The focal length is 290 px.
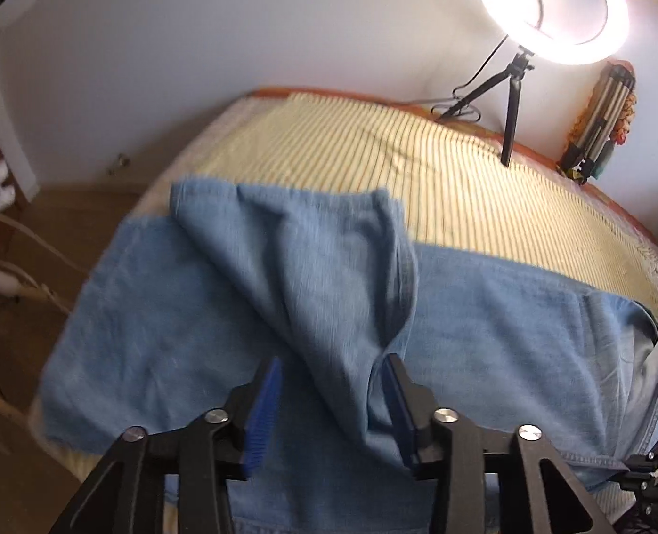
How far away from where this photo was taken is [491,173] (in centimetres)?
33.2

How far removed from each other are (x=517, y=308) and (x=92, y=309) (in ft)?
1.21

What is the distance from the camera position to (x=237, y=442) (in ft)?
0.21

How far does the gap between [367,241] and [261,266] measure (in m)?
0.08

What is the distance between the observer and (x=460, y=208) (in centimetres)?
27.9

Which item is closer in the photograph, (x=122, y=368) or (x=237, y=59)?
(x=122, y=368)

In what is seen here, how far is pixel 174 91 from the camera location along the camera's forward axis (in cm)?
49.2

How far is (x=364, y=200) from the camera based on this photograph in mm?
249

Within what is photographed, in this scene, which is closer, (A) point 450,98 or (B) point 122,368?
(B) point 122,368

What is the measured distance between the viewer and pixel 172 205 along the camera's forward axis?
0.779 ft

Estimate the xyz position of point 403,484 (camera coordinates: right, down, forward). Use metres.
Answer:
(0.044, 0.127, 0.131)

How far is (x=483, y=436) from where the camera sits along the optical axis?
2.50 inches

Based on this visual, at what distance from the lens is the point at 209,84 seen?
482 mm

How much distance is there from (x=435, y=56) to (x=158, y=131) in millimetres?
640

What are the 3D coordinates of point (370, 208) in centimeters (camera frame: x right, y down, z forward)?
(3.5, -5.1, 24.4)

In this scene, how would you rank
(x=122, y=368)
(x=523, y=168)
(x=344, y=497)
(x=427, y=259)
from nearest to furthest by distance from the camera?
(x=344, y=497) → (x=122, y=368) → (x=427, y=259) → (x=523, y=168)

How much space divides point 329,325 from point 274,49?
0.51 m

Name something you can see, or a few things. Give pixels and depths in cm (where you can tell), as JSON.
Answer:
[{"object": "lit ring light", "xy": [553, 16]}, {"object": "small tripod", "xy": [511, 109], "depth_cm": 32.3}, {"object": "striped bedspread", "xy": [501, 194], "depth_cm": 30.7}]
